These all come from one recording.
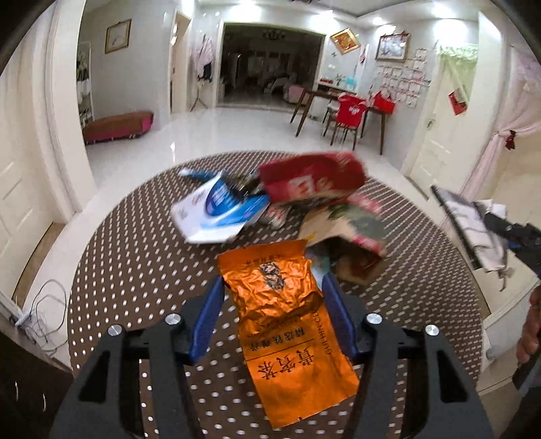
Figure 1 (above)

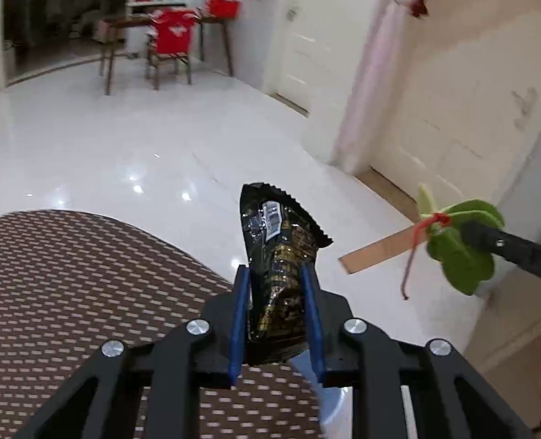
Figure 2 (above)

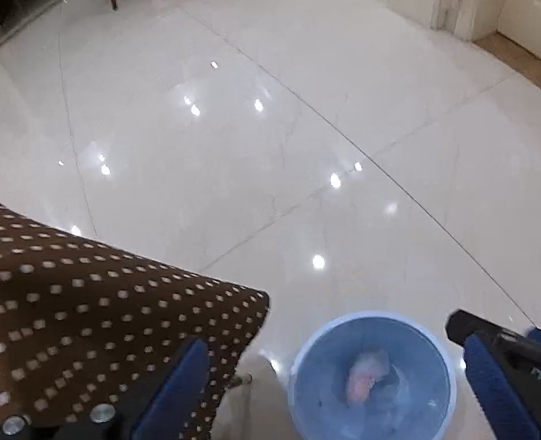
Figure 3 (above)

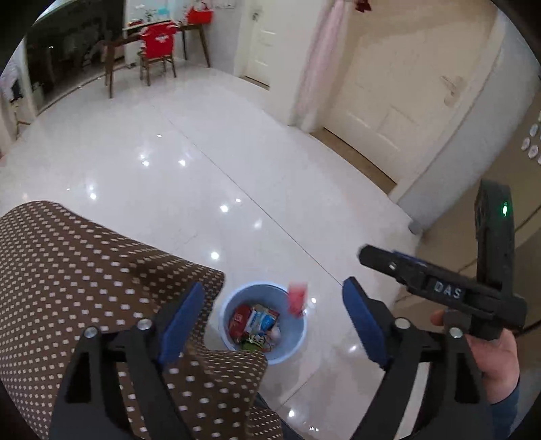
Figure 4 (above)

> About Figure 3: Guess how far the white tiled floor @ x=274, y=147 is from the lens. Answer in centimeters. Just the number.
104.5
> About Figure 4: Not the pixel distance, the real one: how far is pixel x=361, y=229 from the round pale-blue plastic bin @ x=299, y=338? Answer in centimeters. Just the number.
77.7
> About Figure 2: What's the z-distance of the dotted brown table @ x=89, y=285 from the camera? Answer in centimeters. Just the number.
22.0
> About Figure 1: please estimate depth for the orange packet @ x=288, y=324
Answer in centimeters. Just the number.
10.8
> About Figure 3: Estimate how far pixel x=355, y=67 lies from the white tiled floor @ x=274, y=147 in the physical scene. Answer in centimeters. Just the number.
46.1
